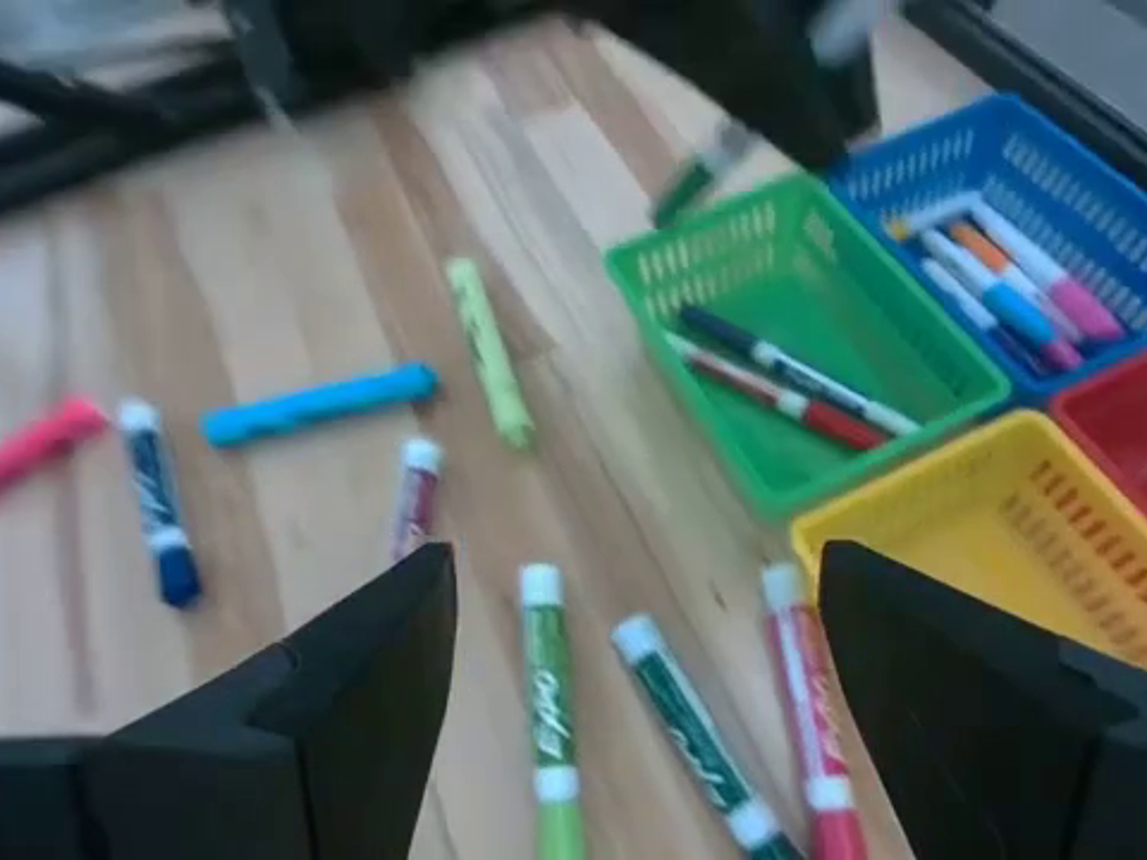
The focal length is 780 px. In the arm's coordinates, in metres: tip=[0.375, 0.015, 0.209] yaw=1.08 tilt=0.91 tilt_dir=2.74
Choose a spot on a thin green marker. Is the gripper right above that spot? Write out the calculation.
Thin green marker: at (734, 799)
Going straight down, the gripper lands at: (655, 783)
Gap right in the picture ≈ 0.029 m
Gap up in the picture ≈ -0.007 m
Picture right, in the arm's axes = (cos(yaw), sin(yaw)) = (cos(1.08), sin(1.08)) = (0.471, 0.882)
Picture up, in the arm's axes = (-sin(yaw), cos(yaw)) = (-0.882, 0.471)
Move = gap right × picture right + gap up × picture up = 0.029 × (0.471, 0.882) + (-0.007) × (-0.882, 0.471) = (0.020, 0.022) m
New position = tip + move = (0.375, 0.015) + (0.020, 0.022) = (0.395, 0.037) m
Length of the move = √(0.020² + 0.022²) = 0.030 m
Lined up (within 0.02 m)? 0.030 ≥ 0.02, so no
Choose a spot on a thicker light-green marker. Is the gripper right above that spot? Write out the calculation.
Thicker light-green marker: at (495, 371)
Going straight down, the gripper lands at: (655, 783)
Gap right in the picture ≈ -0.068 m
Gap up in the picture ≈ 0.189 m
Picture right, in the arm's axes = (cos(yaw), sin(yaw)) = (cos(1.08), sin(1.08)) = (0.471, 0.882)
Picture up, in the arm's axes = (-sin(yaw), cos(yaw)) = (-0.882, 0.471)
Move = gap right × picture right + gap up × picture up = -0.068 × (0.471, 0.882) + 0.189 × (-0.882, 0.471) = (-0.199, 0.029) m
New position = tip + move = (0.375, 0.015) + (-0.199, 0.029) = (0.176, 0.044) m
Length of the move = √((-0.199)² + 0.029²) = 0.201 m
Lined up (within 0.02 m)? 0.201 ≥ 0.02, so no
